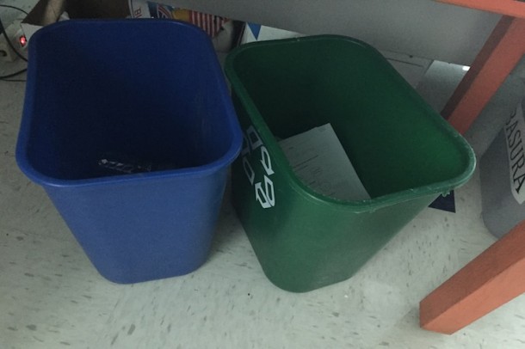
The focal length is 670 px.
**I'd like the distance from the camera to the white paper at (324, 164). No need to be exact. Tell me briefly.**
It's roughly 1.10 m from the lens.

